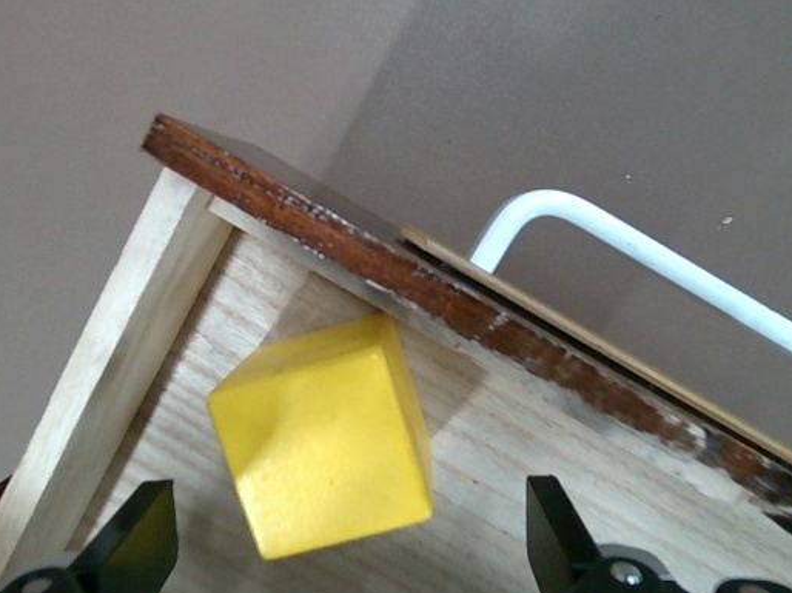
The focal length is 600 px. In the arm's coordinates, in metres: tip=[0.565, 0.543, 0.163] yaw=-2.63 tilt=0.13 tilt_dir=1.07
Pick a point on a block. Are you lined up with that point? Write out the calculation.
Block: pixel (327, 436)
Spot straight below the gripper: (351, 488)
Gap right in the picture: about -0.004 m
Gap up in the picture: about 0.020 m
Picture right, in the arm's axes = (cos(yaw), sin(yaw)) = (cos(-2.63), sin(-2.63)) = (-0.872, -0.490)
Picture up, in the arm's axes = (-sin(yaw), cos(yaw)) = (0.490, -0.872)
Move = gap right * picture right + gap up * picture up = -0.004 * (-0.872, -0.490) + 0.020 * (0.490, -0.872) = (0.013, -0.015) m
Target = tip + move = (0.565, 0.543) + (0.013, -0.015) = (0.578, 0.528) m
Distance to move = sqrt(0.013^2 + (-0.015)^2) = 0.01985 m
Lined up (within 0.02 m)? 0.01985 < 0.02, so yes
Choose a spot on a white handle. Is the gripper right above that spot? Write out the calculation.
White handle: pixel (678, 274)
Spot straight below the gripper: (351, 488)
Gap right in the picture: about 0.088 m
Gap up in the picture: about 0.057 m
Picture right, in the arm's axes = (cos(yaw), sin(yaw)) = (cos(-2.63), sin(-2.63)) = (-0.872, -0.490)
Picture up, in the arm's axes = (-sin(yaw), cos(yaw)) = (0.490, -0.872)
Move = gap right * picture right + gap up * picture up = 0.088 * (-0.872, -0.490) + 0.057 * (0.490, -0.872) = (-0.049, -0.093) m
Target = tip + move = (0.565, 0.543) + (-0.049, -0.093) = (0.516, 0.450) m
Distance to move = sqrt((-0.049)^2 + (-0.093)^2) = 0.105 m
Lined up (within 0.02 m)? 0.105 >= 0.02, so no
